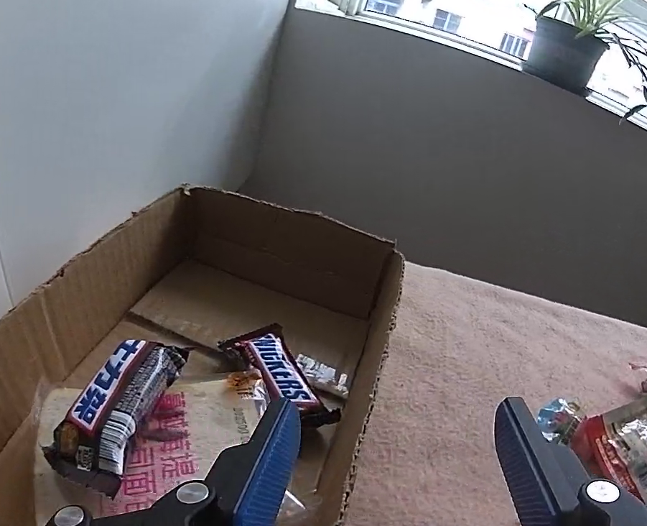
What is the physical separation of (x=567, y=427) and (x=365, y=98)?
0.64 m

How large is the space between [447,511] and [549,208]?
72.8cm

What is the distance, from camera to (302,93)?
74.3 centimetres

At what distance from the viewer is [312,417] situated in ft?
0.71

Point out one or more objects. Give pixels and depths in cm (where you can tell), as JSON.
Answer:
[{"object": "bread packet", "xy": [168, 453], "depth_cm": 15.2}, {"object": "cardboard box", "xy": [377, 331]}, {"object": "chocolate bar", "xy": [120, 399], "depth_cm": 15.2}]

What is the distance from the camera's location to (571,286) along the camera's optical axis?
846 millimetres

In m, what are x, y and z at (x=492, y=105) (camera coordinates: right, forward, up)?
(0.285, 0.699, 0.280)

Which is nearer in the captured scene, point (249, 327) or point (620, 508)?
point (620, 508)

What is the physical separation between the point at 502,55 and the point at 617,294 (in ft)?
2.86

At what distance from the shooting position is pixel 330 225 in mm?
297

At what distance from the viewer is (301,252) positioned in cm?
30.9

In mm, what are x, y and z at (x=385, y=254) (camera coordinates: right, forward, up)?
(41, 290, 6)

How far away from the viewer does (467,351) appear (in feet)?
1.00

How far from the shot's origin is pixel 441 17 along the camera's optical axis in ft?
4.24

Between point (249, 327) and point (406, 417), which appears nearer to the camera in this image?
point (406, 417)

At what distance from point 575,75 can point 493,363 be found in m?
0.64

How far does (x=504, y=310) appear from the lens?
362 millimetres

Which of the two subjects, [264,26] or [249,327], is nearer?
[249,327]
